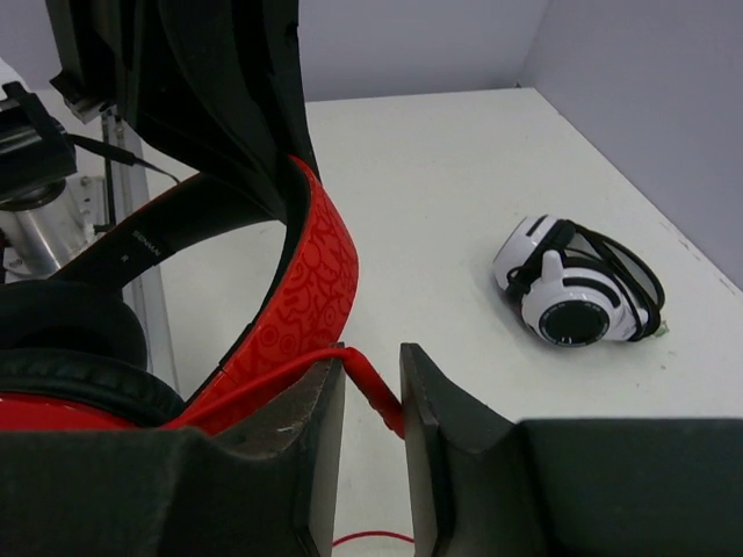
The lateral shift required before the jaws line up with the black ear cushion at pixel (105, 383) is 3 in to the left.
